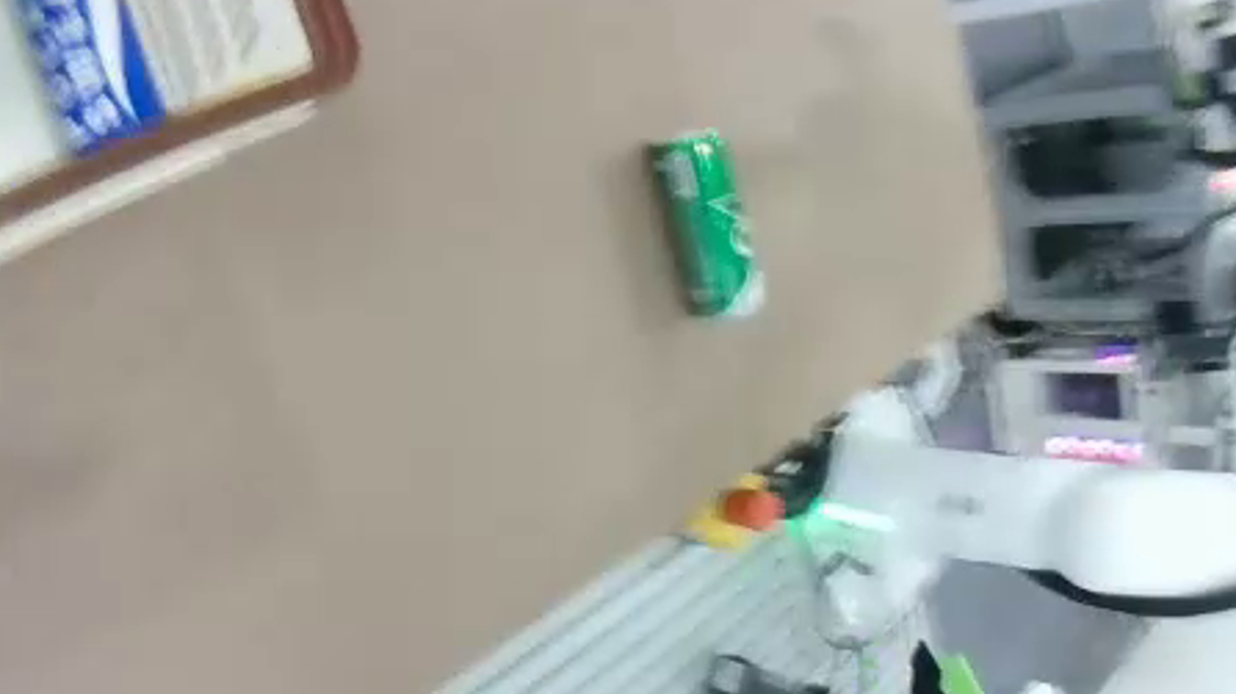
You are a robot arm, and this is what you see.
Q1. In this picture, how far from the camera is the blue can seen at column 73, row 12? A rough figure will do. Reply in plain English.
A1. Its depth is about 0.41 metres.

Q2. Give the true size of the green can seen at column 692, row 164 along its longest axis. A rough figure will do. Reply in plain English.
A2. It's 0.13 metres long.

Q3. For a 0.03 metres opening, is the green can seen at column 692, row 164 narrow enough?
A3. No

